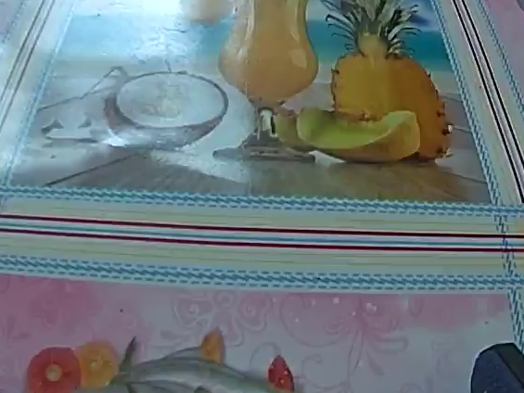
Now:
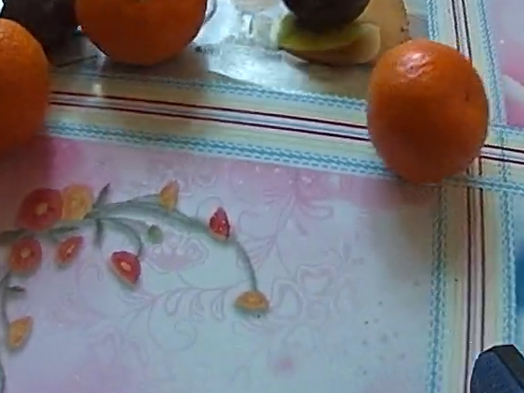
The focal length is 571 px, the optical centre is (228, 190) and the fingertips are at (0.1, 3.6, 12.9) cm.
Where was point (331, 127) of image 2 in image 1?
[387, 239]
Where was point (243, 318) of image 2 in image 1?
out of view
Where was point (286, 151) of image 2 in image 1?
[343, 275]
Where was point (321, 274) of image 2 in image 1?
out of view
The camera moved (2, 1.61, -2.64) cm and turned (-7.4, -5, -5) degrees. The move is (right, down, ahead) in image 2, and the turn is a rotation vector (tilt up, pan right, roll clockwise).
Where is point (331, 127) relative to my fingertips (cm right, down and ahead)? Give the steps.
In image 1: (387, 239)
Lens distortion: small
Without the rotation = (387, 239) rotated by (7.4, 5, 5) degrees = (440, 182)
Disparity in x = 440 - 331 = 109 px
Pixels from centre = 440 - 228 = 212 px
Depth = (focal length * move right - pixels from centre * move ahead) / disparity = (571 * 2 - 212 * (-2.64)) / 109 = (1142 - (-559.68)) / 109 = 1701.68 / 109 = 15.6 cm
Right of the camera = (x - centre x) * depth / focal length = (331 - 228) * 15.6 / 571 = 2.8 cm
Down from the camera = (y - centre y) * depth / focal length = (127 - 190) * 15.6 / 571 = -1.7 cm
Offset = (right, down, depth) - fingertips = (2.8, -1.7, 15.6) - (0.1, 3.6, 12.9) = (2.7, -5.3, 2.7) cm
Would closing now pinch that exact spot? no
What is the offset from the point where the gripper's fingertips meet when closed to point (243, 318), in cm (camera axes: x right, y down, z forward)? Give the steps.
In image 1: out of view, so can't triangulate
Estimated depth ≈ 13.1 cm
Right of the camera = (x - centre x) * depth / focal length = (243 - 228) * 13.1 / 571 = 0.3 cm
Down from the camera = (y - centre y) * depth / focal length = (318 - 190) * 13.1 / 571 = 2.9 cm
Offset = (right, down, depth) - fingertips = (0.3, 2.9, 13.1) - (0.1, 3.6, 12.9) = (0.2, -0.7, 0.2) cm
Would closing now pinch that exact spot? yes
